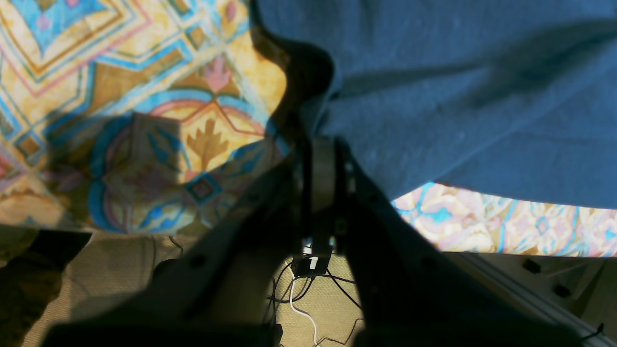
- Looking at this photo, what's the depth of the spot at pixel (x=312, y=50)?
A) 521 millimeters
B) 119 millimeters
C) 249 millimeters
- B
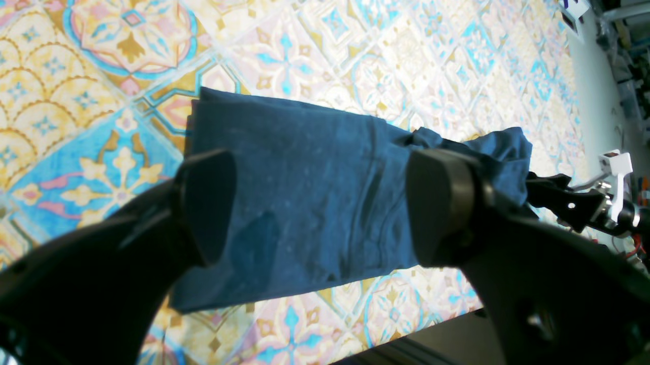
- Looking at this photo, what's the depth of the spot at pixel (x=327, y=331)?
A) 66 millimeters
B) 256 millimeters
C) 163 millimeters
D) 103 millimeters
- B
